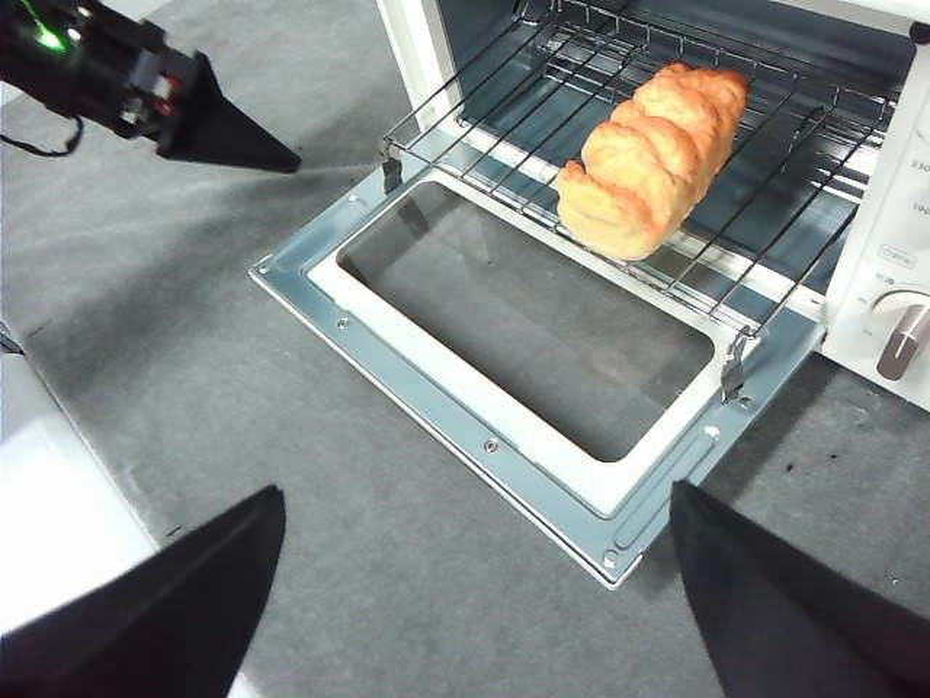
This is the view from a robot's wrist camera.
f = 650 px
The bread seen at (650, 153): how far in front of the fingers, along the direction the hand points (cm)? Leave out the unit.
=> 22.0
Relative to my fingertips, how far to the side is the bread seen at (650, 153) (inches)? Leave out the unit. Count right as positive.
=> 3.2
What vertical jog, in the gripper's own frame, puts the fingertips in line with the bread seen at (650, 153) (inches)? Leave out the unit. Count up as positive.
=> 1.8
